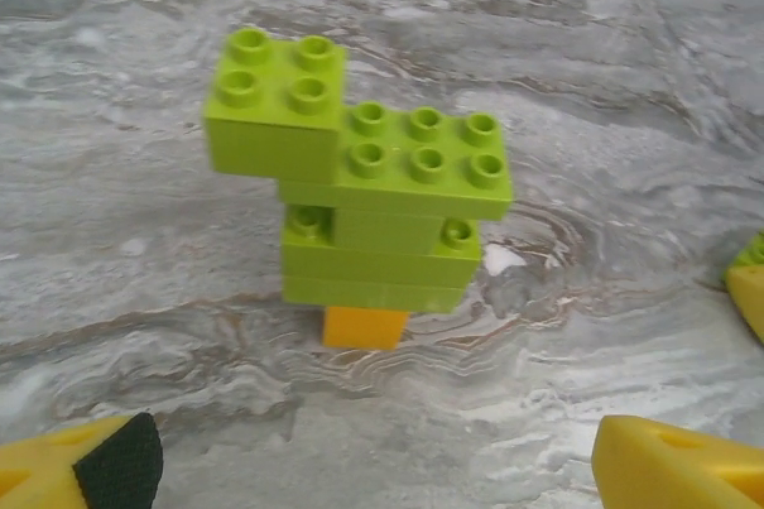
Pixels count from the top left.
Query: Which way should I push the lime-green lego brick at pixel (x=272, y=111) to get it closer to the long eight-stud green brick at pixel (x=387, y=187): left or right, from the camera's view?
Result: right
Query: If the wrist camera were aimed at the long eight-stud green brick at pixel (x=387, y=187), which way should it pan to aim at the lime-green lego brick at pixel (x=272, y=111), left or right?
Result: left
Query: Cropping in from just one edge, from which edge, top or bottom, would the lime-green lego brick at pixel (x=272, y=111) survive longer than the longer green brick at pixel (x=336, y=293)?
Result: bottom
